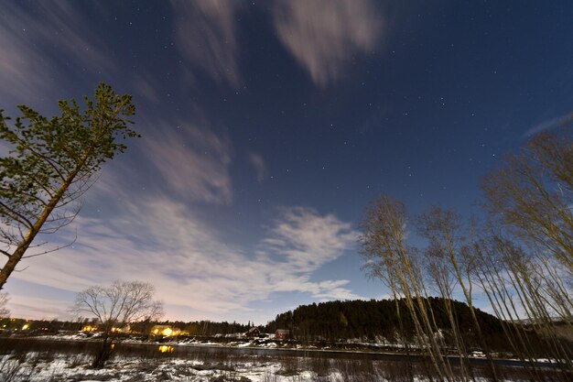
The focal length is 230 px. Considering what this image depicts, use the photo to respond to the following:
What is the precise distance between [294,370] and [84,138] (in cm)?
2457

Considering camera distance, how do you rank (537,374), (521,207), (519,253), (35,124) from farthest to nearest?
(519,253), (537,374), (521,207), (35,124)

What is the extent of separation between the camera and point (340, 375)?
19.5 metres

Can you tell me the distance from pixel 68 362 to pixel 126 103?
79.0 ft

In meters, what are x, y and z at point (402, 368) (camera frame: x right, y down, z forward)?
(10.33, 15.85, 20.48)

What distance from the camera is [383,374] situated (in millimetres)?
19422

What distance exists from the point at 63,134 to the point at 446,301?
70.8 ft

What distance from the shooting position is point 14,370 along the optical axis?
10039 mm

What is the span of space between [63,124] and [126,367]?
67.0 ft

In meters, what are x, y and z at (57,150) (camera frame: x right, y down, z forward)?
(-7.57, -1.33, 7.58)

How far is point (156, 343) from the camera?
71938mm

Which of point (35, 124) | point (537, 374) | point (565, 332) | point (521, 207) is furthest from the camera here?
point (565, 332)

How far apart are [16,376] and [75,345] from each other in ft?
111

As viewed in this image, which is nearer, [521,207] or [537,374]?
[521,207]

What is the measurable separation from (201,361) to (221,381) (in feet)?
42.4

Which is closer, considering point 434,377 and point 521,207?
point 521,207

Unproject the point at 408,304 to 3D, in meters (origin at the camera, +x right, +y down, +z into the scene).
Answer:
(7.06, 6.56, 13.26)

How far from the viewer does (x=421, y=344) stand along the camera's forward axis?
45.1ft

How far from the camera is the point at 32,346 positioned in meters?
28.2

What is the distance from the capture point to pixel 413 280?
43.8 feet

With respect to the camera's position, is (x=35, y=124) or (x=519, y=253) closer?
(x=35, y=124)

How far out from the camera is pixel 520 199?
42.7 ft

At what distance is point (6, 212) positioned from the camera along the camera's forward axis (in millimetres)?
6801
